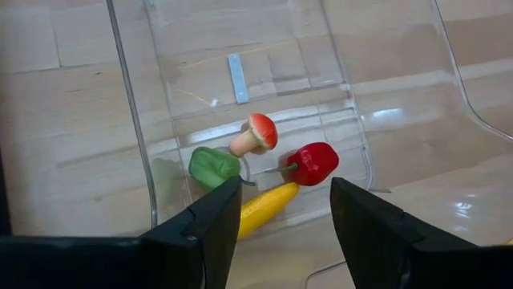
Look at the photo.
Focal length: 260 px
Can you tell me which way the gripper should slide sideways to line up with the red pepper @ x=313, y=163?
right
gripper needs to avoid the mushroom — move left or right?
right
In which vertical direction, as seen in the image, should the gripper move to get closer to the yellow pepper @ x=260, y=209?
down
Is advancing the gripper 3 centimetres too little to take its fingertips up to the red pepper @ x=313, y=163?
Yes
